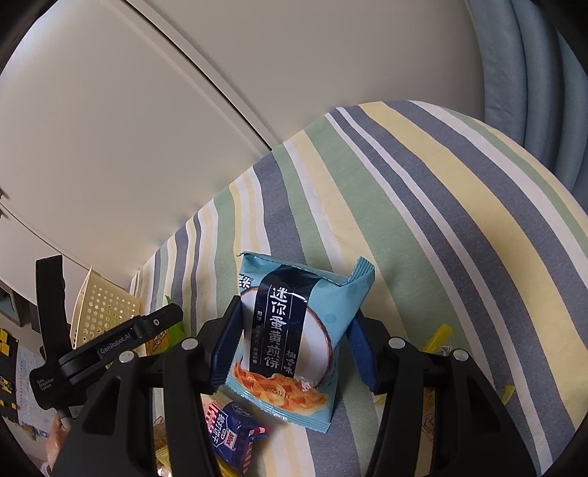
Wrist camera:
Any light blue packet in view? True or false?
True
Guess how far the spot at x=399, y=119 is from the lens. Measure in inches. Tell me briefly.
Measured from the camera, the spot at x=399, y=119 is 7.8 in away.
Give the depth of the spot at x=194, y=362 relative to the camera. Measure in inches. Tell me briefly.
From the lens, the spot at x=194, y=362 is about 2.8 in away.
